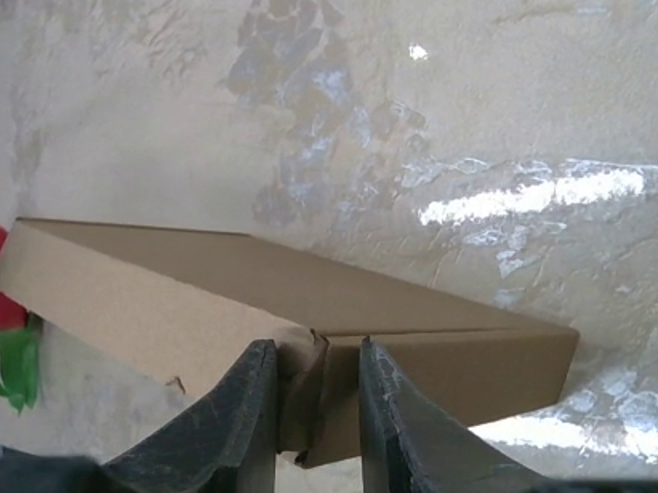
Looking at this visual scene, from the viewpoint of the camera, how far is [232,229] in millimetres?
381

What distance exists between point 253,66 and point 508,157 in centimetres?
17.8

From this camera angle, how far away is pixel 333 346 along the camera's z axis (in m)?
0.14

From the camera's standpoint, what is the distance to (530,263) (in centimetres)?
24.4

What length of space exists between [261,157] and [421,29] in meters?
0.12

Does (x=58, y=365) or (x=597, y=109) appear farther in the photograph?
(x=58, y=365)

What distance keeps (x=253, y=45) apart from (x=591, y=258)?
23.3cm

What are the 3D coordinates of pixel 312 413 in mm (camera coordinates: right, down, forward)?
(-4, 38, 141)

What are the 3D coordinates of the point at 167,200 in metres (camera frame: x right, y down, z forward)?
(-0.112, -0.031, 0.436)

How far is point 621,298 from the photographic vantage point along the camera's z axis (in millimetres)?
219

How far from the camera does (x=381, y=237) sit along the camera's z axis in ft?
0.98

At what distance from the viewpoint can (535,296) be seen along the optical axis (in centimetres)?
24.2

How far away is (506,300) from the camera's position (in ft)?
0.82

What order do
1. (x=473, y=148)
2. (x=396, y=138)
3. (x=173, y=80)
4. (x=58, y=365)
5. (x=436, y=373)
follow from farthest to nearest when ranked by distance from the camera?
(x=58, y=365) → (x=173, y=80) → (x=396, y=138) → (x=473, y=148) → (x=436, y=373)

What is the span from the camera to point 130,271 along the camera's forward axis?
199 mm

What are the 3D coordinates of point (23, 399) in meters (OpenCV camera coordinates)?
(-0.286, 0.143, 0.578)

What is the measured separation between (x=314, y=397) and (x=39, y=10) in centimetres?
60.4

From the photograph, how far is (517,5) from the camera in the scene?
25.2 centimetres

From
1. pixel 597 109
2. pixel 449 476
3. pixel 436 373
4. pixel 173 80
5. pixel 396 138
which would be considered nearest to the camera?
pixel 449 476

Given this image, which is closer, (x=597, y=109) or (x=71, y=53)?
(x=597, y=109)

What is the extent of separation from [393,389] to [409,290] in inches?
5.74

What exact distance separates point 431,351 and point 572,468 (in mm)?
104
